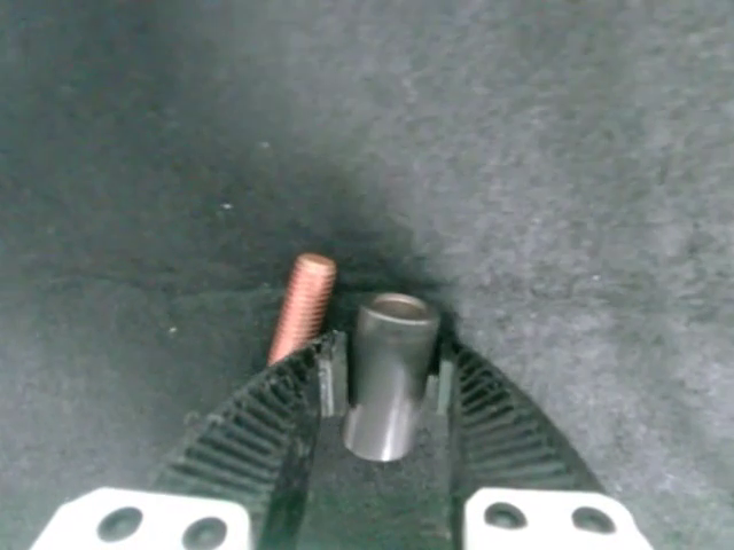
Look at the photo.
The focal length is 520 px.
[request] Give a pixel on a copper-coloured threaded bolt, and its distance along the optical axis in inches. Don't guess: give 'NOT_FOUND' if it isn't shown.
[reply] 301,306, 5.4in
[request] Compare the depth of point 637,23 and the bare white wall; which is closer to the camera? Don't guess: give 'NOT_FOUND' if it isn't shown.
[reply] NOT_FOUND
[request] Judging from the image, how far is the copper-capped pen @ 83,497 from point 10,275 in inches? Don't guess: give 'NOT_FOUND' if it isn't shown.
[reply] NOT_FOUND
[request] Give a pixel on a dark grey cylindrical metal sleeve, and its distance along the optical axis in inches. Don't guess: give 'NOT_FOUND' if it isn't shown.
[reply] 391,401, 5.0in
